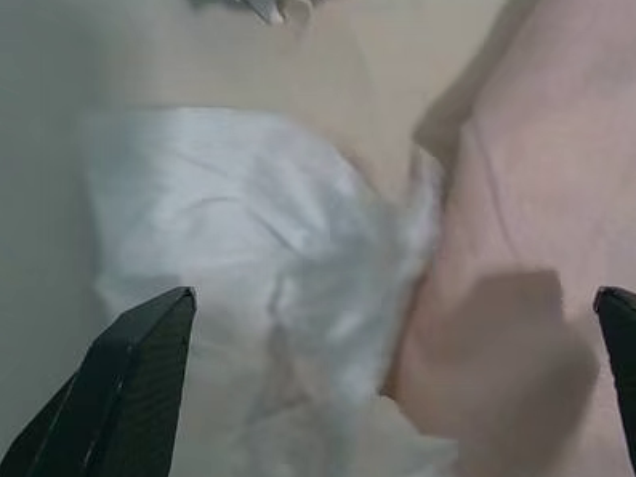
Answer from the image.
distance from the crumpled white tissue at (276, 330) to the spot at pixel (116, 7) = 7.5 cm
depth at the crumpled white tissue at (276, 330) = 11.1 cm
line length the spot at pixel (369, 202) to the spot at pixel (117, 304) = 4.9 cm
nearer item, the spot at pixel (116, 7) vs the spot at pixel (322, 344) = The spot at pixel (322, 344)
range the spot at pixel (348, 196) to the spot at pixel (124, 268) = 4.2 cm
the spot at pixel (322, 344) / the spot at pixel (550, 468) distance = 4.4 cm
